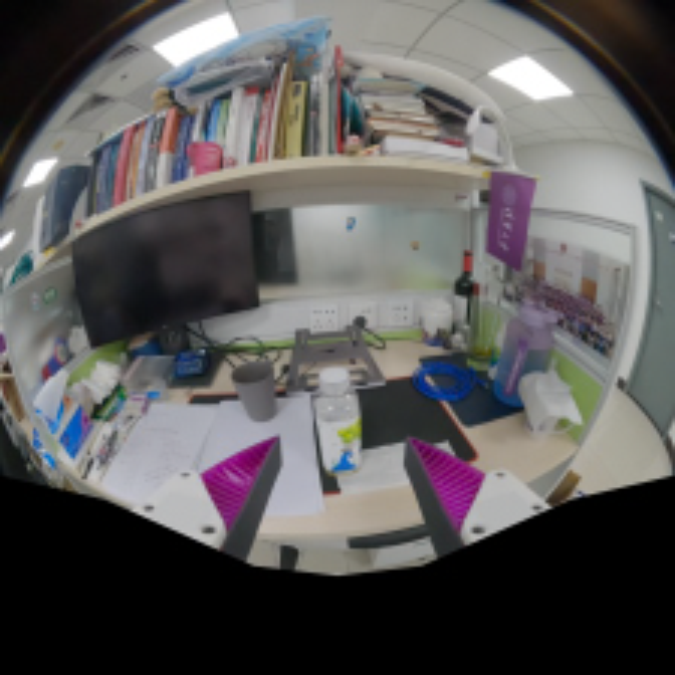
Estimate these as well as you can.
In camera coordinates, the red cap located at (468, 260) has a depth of 26.9in.
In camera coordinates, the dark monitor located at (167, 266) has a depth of 21.5in.
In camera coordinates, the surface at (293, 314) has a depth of 30.3in.
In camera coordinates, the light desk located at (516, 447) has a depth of 14.8in.
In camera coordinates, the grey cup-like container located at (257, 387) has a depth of 17.6in.
